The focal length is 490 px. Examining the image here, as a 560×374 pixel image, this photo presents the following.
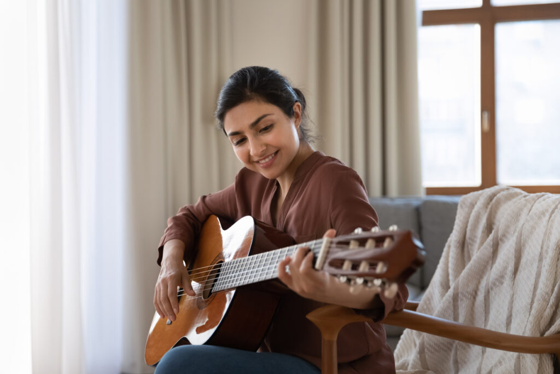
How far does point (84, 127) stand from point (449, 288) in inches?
70.6

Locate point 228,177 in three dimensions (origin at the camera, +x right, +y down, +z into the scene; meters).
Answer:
(-0.33, -0.06, 3.07)

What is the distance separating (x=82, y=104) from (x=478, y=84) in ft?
7.98

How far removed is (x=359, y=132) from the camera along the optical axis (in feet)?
9.68

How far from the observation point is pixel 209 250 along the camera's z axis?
142 centimetres

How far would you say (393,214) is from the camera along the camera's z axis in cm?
252

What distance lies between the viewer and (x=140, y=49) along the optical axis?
9.25ft

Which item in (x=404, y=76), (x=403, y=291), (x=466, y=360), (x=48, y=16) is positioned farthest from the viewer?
(x=404, y=76)

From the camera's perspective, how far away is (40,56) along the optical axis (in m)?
2.04

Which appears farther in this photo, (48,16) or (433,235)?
(433,235)

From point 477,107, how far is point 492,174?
456 millimetres

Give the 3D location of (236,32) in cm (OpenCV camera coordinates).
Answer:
(-28, -100, 316)

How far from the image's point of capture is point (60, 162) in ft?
6.81

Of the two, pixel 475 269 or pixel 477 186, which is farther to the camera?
pixel 477 186

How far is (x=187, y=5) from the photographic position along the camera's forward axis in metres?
2.99

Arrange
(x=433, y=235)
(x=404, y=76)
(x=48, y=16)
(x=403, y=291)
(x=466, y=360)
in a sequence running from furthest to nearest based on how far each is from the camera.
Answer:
1. (x=404, y=76)
2. (x=433, y=235)
3. (x=48, y=16)
4. (x=466, y=360)
5. (x=403, y=291)

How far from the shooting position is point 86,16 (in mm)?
2387

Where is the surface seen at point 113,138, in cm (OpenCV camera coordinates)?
(-90, -26, 262)

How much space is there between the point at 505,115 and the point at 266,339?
2.68 m

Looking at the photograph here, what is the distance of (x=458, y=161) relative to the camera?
3.28 metres

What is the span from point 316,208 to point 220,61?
2127 millimetres

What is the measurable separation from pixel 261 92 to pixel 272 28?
6.74 feet

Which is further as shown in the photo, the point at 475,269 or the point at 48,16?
the point at 48,16
